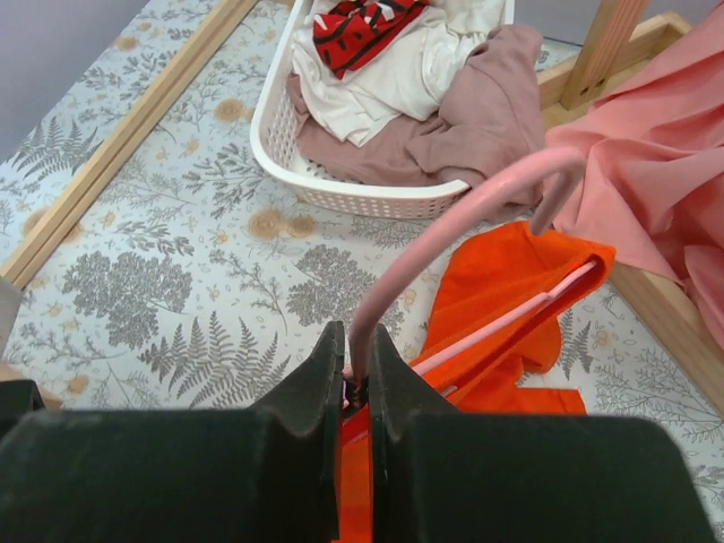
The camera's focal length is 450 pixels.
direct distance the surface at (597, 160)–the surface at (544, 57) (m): 0.220
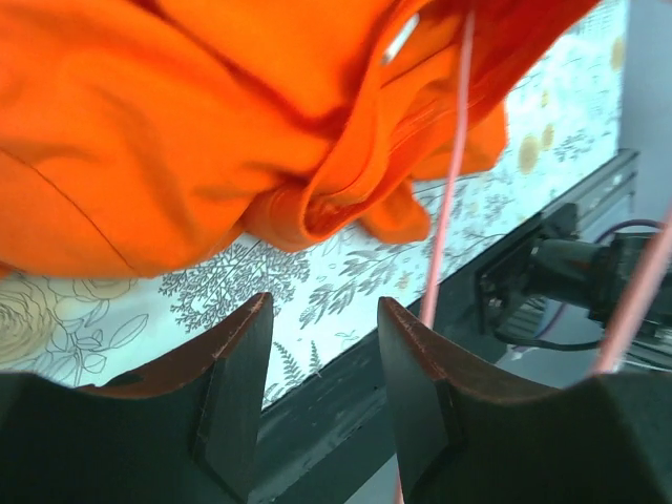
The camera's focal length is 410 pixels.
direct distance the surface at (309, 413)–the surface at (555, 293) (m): 0.275
